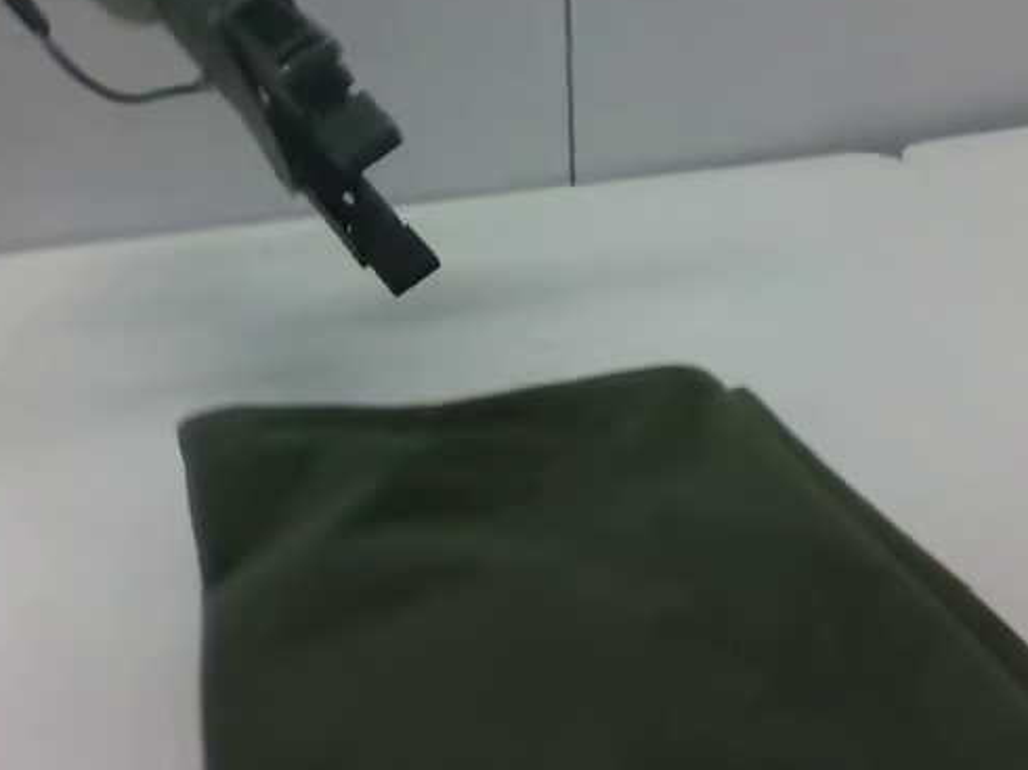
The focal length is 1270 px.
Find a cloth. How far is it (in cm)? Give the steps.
Pixel: (603, 582)
Endpoints: (204, 580), (955, 580)
Apparent span = 955 − 204 = 751 px
True span ≈ 24.5 cm
Distance from the camera = focal length × true span ÷ apparent span = 1270 × 24.5 ÷ 751 = 41.4 cm
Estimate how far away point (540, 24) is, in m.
0.786
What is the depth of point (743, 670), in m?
0.371
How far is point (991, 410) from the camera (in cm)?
52.4
